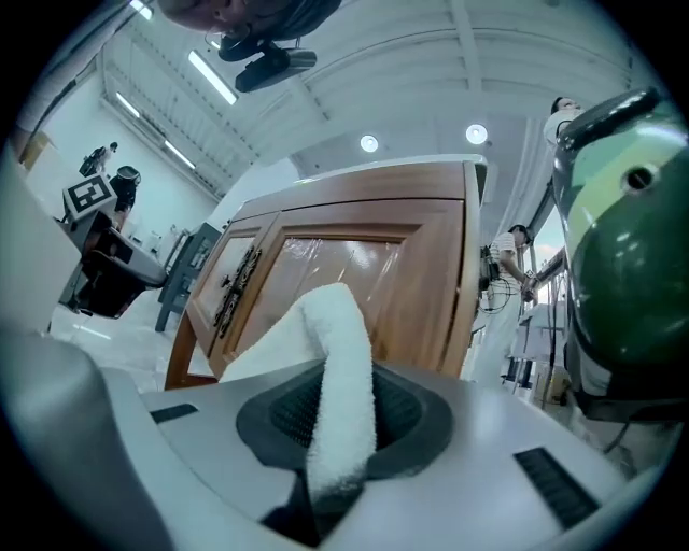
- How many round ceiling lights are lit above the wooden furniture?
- There are two round ceiling lights.
- What's the camera depth reading for the white cloth at (339, 344)? [cm] Format: JSON
- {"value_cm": 9.9}
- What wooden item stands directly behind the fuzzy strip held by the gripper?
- A brown wooden cabinet
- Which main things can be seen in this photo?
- Wooden cabinet, white cloth, gripper, green rounded object, people, ceiling lights
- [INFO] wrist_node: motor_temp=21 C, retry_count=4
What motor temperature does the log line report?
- 21 C
